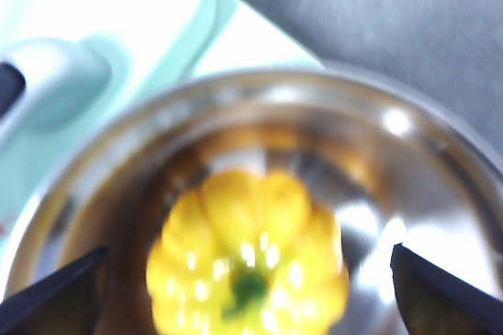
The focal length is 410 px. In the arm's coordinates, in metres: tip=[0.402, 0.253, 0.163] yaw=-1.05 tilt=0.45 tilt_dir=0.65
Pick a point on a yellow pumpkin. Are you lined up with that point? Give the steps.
Yellow pumpkin: at (248, 270)
Where the gripper would land: (255, 249)
Gap right in the image ≈ -0.003 m
Gap up in the image ≈ -0.007 m
Image right, in the arm's axes = (cos(yaw), sin(yaw)) = (cos(-1.05), sin(-1.05)) = (0.498, -0.867)
Image up, in the arm's axes = (-sin(yaw), cos(yaw)) = (0.867, 0.498)
Move = gap right × image right + gap up × image up = -0.003 × (0.498, -0.867) + (-0.007) × (0.867, 0.498) = (-0.008, -0.001) m
New position = tip + move = (0.402, 0.253) + (-0.008, -0.001) = (0.394, 0.252) m
Distance to move = √((-0.008)² + (-0.001)²) = 0.008 m
Lined up (within 0.02 m)? 0.008 < 0.02, so yes
